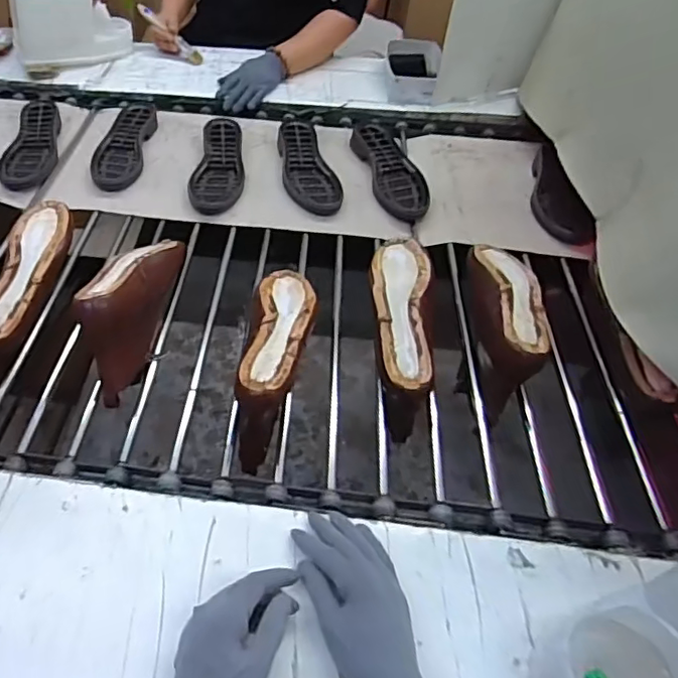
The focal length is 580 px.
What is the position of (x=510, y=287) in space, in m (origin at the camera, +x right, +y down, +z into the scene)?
(0.213, -0.073, 0.796)

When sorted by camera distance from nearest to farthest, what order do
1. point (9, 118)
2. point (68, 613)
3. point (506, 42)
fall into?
1. point (68, 613)
2. point (9, 118)
3. point (506, 42)

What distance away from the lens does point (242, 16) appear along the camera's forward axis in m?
1.304

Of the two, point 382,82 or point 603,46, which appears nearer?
point 603,46

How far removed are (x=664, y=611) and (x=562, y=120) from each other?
2.494ft

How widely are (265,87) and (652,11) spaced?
651 millimetres

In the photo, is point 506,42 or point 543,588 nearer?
point 543,588

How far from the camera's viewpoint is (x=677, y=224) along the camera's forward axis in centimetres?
77.7

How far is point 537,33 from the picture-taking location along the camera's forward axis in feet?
3.774

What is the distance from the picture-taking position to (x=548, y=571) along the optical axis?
0.610 meters

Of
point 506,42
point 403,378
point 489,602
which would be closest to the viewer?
point 489,602

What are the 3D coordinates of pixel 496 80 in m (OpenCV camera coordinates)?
(0.322, -0.552, 1.229)

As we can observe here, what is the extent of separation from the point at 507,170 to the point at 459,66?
11.05 inches

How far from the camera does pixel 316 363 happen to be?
3.125 ft

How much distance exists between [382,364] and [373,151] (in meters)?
0.493

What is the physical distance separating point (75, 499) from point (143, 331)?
22.9 centimetres

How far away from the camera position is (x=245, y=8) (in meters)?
1.294

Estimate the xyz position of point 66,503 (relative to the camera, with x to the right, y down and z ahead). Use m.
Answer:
(-0.272, 0.161, 0.556)

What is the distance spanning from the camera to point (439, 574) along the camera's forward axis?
58.9 centimetres

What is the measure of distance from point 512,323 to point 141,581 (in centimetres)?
50.8

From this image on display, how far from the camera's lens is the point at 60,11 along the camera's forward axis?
102.3 centimetres

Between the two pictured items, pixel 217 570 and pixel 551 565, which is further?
pixel 551 565

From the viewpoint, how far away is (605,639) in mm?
562
